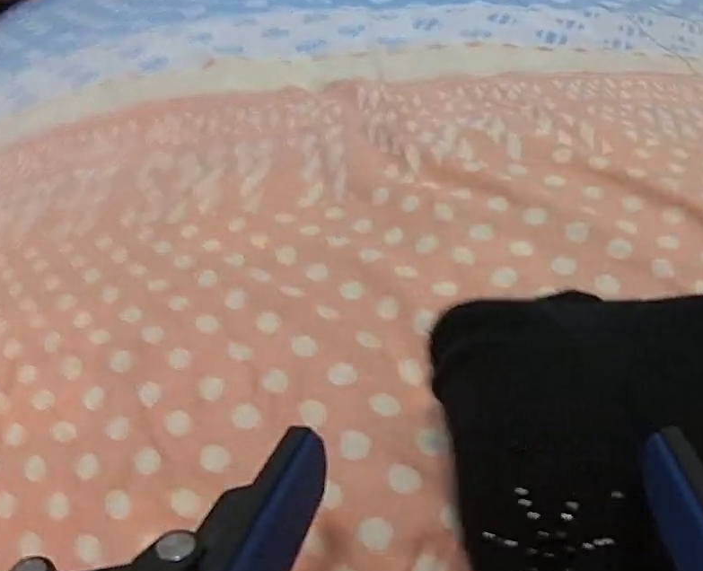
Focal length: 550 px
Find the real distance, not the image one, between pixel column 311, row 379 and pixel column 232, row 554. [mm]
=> 115 millimetres
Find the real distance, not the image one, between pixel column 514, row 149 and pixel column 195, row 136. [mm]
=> 203 millimetres
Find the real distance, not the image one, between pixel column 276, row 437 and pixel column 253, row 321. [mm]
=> 55 millimetres
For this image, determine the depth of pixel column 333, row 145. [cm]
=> 31.4 centimetres
